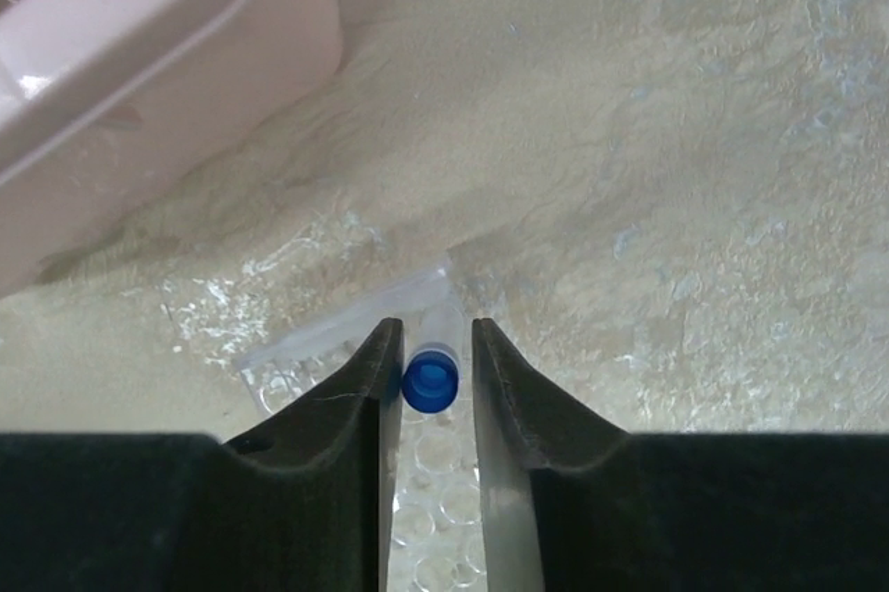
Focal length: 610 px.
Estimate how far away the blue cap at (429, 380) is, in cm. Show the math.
Actual size ≈ 1.5 cm
Edges: (429, 349), (429, 413)
Size in the image = 413 - 349 = 64 px
Depth = focal length × actual size / size in the image = 610 × 1.5 / 64 = 14.3 cm
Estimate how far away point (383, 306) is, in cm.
22.3
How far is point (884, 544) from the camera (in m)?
0.031
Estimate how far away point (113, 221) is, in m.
0.221
